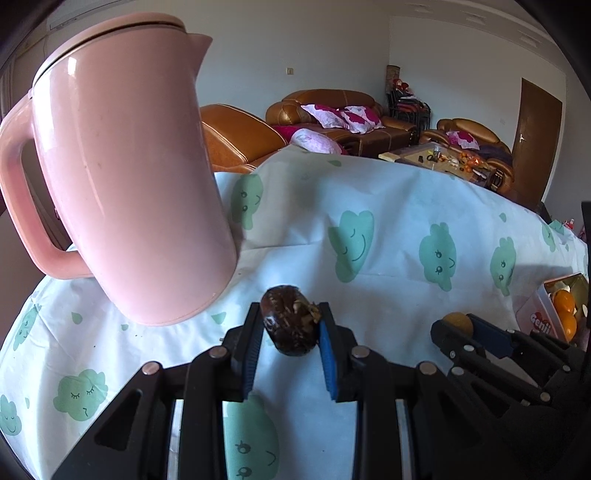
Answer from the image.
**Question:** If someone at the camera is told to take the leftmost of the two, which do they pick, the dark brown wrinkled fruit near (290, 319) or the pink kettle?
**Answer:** the pink kettle

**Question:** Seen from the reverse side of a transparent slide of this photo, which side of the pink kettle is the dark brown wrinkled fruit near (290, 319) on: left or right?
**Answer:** left

